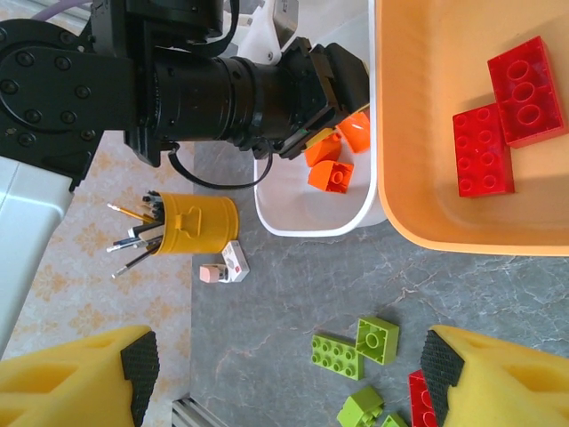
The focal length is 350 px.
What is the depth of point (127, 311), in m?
0.643
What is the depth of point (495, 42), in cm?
26.2
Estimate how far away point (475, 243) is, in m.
0.214
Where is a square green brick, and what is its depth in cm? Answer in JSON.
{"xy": [378, 335], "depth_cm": 31.0}
